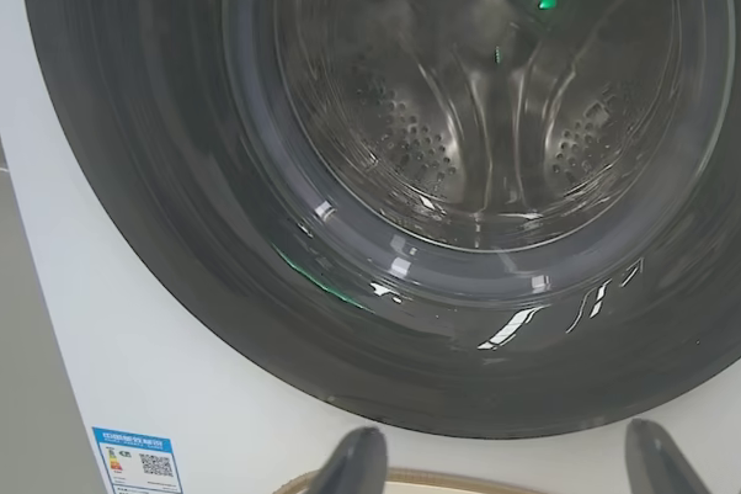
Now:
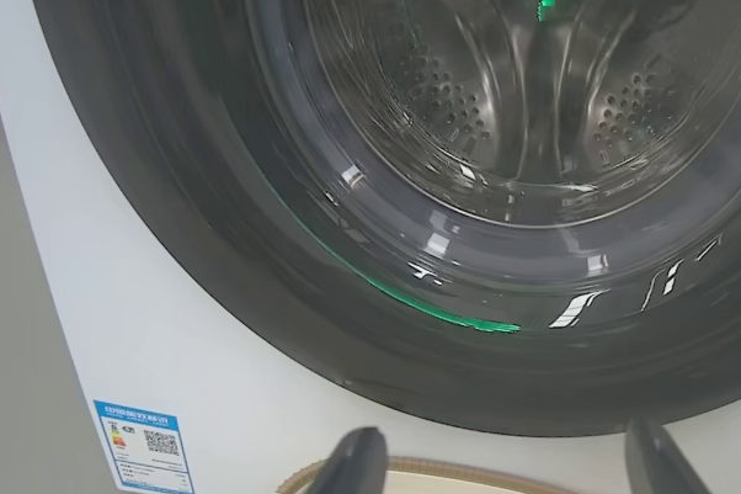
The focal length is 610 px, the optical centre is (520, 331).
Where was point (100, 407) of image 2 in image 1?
[98, 433]
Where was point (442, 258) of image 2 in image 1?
[403, 278]
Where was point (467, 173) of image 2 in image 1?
[426, 203]
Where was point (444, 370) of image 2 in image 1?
[415, 380]
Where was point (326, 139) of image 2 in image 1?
[300, 178]
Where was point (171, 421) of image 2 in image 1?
[165, 444]
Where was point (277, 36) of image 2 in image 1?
[255, 90]
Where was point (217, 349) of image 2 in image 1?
[206, 372]
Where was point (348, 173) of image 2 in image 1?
[321, 208]
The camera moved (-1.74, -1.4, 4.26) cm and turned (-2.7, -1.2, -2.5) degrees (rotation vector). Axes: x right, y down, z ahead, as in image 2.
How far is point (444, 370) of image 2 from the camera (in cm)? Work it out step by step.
Match in image 1: (415, 380)
Lens distortion: small
Corrected for the turn = (415, 380) rotated by (2.7, 1.2, 2.5) degrees = (427, 347)
Parallax in y = 347 - 370 = -23 px
Pixels from centre = 347 - 331 = 16 px
Depth = (focal length * move down - pixels from centre * move ahead) / parallax = (610 * (-1.4) - 16 * 4.26) / (-23) = (-854 - 68.16) / (-23) = -922.16 / (-23) = 40.1 cm
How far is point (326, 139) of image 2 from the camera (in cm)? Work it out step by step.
Match in image 1: (300, 178)
Lens distortion: small
Corrected for the turn = (300, 178) rotated by (2.7, 1.2, 2.5) degrees = (319, 139)
Parallax in x = 319 - 326 = -7 px, too small to triangulate
Estimated depth ≈ 35.7 cm
